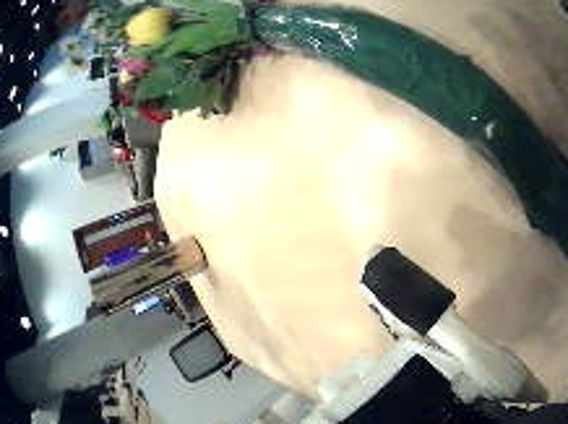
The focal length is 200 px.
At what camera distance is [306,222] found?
7.93 inches

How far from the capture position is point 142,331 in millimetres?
1744

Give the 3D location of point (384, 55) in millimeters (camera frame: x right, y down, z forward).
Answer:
(50, -82, 78)

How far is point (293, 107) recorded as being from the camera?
17.2 cm

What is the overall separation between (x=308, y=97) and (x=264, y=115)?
0.192 ft

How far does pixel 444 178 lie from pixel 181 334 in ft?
9.083

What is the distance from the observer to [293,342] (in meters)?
0.299

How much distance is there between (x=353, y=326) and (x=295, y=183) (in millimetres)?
172

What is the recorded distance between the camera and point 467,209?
0.097 meters

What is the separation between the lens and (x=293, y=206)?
20.8 cm

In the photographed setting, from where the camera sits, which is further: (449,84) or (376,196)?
(376,196)

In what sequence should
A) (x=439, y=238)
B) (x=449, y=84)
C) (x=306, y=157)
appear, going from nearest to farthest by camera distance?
1. (x=449, y=84)
2. (x=439, y=238)
3. (x=306, y=157)

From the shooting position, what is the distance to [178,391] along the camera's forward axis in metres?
1.347

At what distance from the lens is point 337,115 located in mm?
146

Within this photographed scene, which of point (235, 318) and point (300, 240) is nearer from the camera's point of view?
point (300, 240)

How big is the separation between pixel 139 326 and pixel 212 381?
1.063 m

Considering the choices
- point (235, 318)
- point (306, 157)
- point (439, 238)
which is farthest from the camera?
point (235, 318)

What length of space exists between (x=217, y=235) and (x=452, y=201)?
36.2cm

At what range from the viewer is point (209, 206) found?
1.175 feet

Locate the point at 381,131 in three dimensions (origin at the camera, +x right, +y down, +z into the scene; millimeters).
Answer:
(69, -59, 126)

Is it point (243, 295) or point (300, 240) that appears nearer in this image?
point (300, 240)

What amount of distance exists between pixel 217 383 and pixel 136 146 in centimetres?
294.3

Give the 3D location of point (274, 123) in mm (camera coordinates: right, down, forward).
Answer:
(-10, -90, 193)
